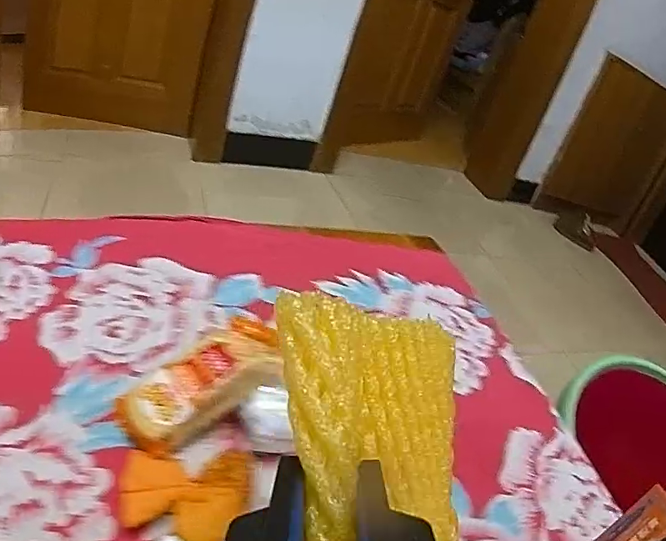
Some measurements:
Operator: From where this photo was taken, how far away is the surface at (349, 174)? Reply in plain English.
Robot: Roughly 205 cm from the viewpoint.
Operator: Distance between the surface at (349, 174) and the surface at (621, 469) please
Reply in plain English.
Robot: About 166 cm apart.
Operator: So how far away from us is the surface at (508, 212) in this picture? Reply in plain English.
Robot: The depth is 225 cm.
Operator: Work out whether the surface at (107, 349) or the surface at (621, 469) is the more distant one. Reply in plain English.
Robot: The surface at (621, 469), by depth.
